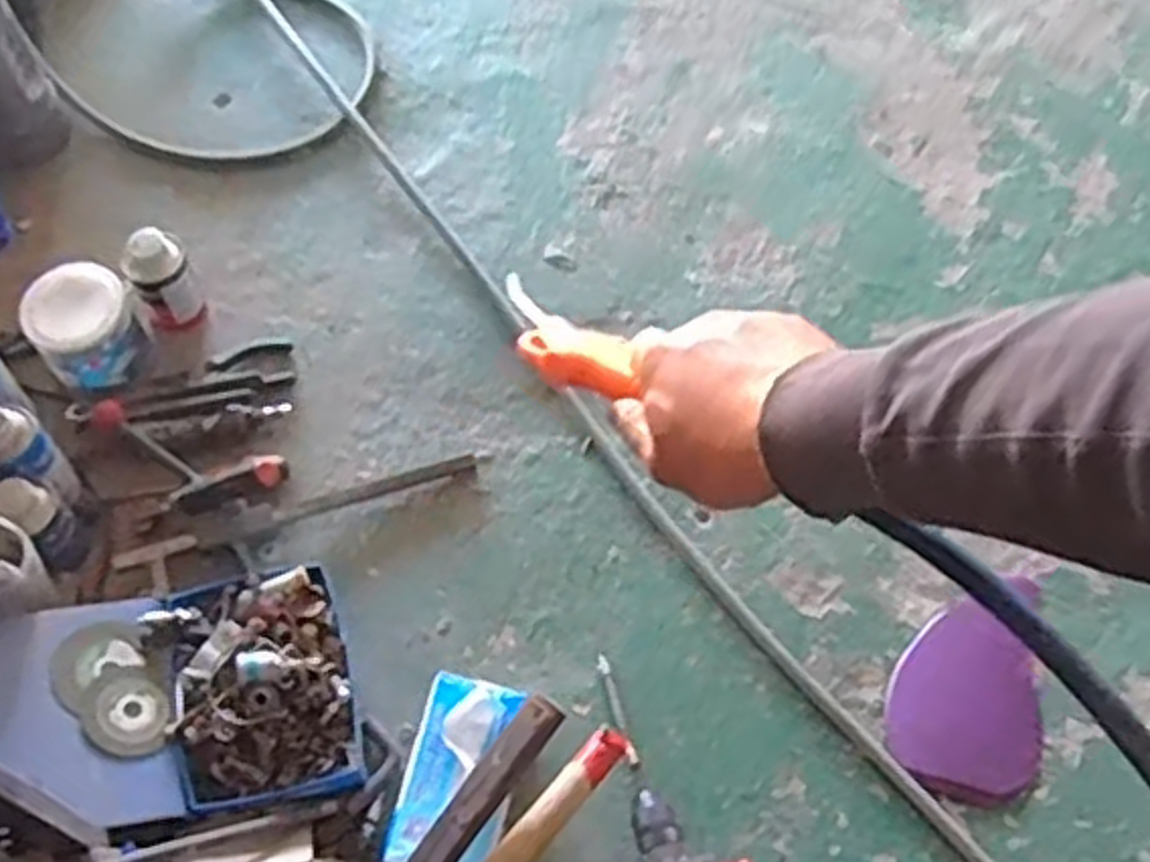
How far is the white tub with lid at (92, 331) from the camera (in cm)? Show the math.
Opposite edges: (85, 261), (85, 399)
True size ≈ 14.3 cm
Size in the image = 399 - 261 = 138 px
Focal length ≈ 1180 px
Distance from the camera = focal length × true size / size in the image = 1180 × 14.3 / 138 = 122.3 cm
